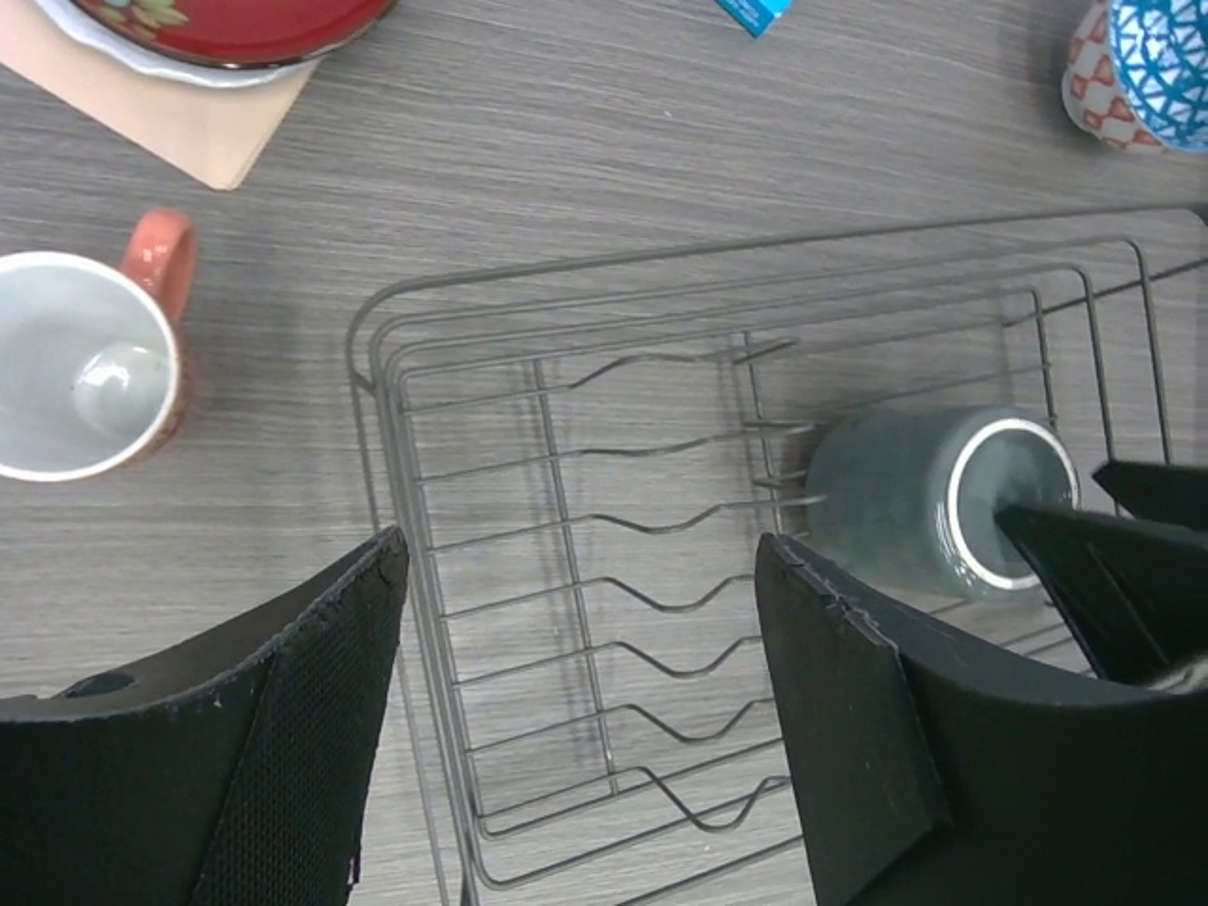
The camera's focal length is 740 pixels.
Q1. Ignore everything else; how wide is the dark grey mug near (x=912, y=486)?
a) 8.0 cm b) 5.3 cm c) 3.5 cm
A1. a) 8.0 cm

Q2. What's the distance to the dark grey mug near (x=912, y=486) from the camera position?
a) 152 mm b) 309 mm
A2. b) 309 mm

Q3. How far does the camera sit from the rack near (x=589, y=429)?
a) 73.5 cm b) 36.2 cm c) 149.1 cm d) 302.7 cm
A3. b) 36.2 cm

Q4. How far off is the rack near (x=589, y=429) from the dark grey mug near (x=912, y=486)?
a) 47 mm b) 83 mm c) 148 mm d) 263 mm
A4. c) 148 mm

